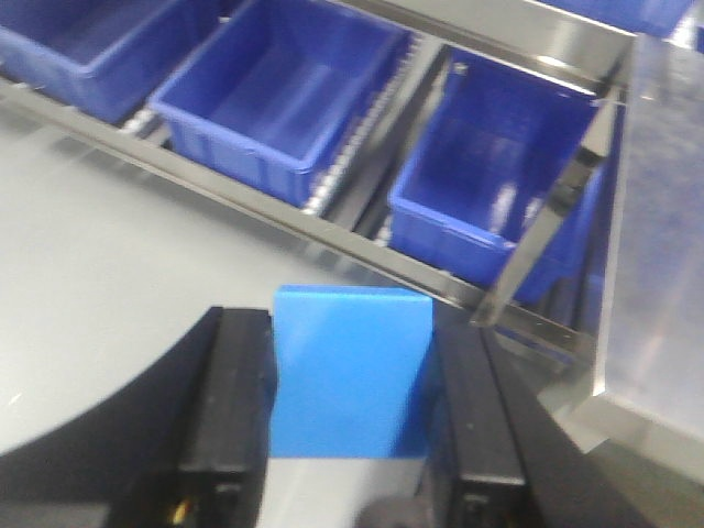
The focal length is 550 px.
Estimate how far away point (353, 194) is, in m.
1.151
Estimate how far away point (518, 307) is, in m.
0.999
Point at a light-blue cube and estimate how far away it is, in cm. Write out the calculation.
Pixel: (349, 385)
Edges: (353, 286), (353, 458)
Span in the image = 458 - 286 = 172 px
Real span ≈ 4.1 cm
Depth = focal length · real span / span in the image = 550 · 4.1 / 172 = 13.1 cm
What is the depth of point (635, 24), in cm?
65.6
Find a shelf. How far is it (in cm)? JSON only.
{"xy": [232, 187], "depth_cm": 113.7}
